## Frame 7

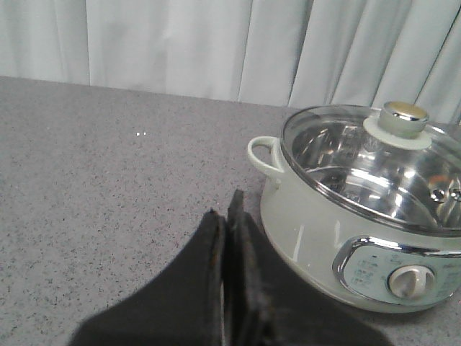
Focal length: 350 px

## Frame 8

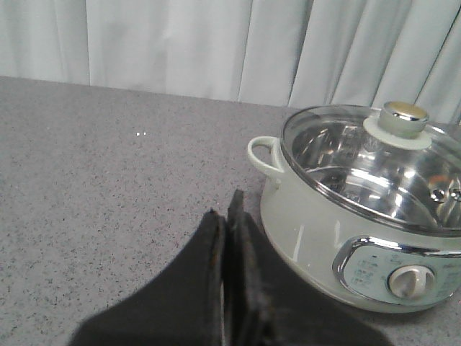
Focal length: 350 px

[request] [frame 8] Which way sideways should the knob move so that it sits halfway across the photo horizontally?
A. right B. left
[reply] B.
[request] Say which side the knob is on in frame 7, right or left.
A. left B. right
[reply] B.
